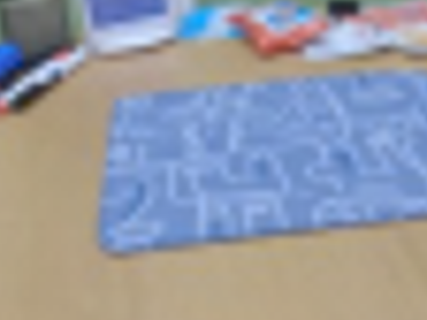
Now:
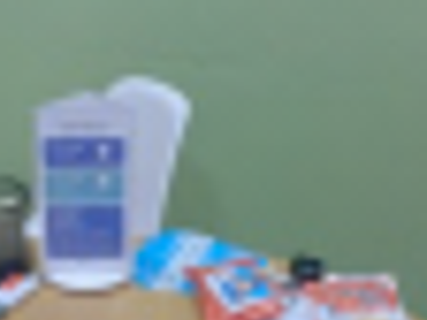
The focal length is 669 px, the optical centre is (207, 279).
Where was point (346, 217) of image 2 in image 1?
hidden
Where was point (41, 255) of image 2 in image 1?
[87, 27]
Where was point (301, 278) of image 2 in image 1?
[339, 14]
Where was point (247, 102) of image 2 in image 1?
out of view
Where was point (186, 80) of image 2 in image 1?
out of view
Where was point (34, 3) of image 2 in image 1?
out of view
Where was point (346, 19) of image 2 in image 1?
out of view
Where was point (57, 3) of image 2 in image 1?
out of view
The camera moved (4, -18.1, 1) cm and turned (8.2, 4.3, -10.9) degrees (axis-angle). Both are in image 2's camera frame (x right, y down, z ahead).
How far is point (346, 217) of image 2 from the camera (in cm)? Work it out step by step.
Same point in image 1: hidden, so can't triangulate
Depth ≈ 161.8 cm
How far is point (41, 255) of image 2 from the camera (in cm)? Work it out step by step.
Same point in image 1: (87, 27)
Lens distortion: too large to triangulate
Depth ≈ 72.8 cm
